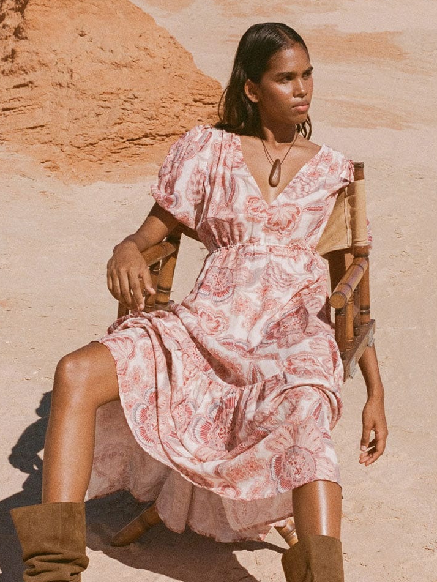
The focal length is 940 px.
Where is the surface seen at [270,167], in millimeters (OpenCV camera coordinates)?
(191, -449, 3467)

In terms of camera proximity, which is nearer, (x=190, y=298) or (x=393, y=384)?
(x=190, y=298)

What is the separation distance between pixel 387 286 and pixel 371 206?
1.42 metres

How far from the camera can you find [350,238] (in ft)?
11.7

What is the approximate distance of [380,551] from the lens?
3.57 metres

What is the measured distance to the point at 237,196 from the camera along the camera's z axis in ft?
11.1

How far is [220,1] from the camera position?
20.5 meters

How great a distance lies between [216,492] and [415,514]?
1329 mm

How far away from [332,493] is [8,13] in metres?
8.40

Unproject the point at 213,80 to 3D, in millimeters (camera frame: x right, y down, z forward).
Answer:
(-46, -2124, 9629)

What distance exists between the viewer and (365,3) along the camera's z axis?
20.2 meters

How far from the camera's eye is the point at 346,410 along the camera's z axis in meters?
5.12

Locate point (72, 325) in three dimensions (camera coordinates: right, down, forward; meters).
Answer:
(-0.90, 0.22, 5.84)

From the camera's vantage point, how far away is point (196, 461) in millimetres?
2932

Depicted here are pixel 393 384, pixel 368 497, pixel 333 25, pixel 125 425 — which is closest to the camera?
pixel 125 425

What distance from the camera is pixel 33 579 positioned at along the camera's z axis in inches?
108

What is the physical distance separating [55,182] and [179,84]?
1703mm

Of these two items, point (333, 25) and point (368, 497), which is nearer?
point (368, 497)

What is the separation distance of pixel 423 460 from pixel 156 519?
64.2 inches

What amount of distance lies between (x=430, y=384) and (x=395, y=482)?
137cm

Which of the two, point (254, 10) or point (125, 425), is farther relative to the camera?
point (254, 10)

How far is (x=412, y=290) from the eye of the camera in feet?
21.8

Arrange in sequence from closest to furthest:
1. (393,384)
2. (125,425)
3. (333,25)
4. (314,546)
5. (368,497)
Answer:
1. (314,546)
2. (125,425)
3. (368,497)
4. (393,384)
5. (333,25)
